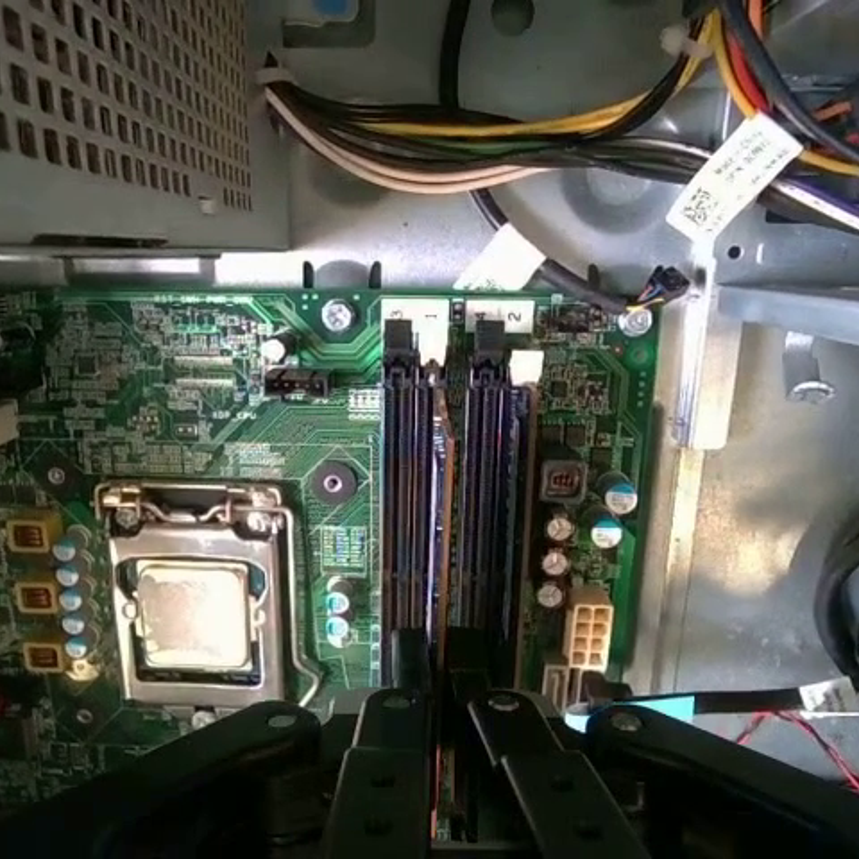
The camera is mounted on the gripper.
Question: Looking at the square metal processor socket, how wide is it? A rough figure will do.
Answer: Just about 31 millimetres.

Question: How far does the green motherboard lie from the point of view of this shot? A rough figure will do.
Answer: Maybe 183 millimetres.

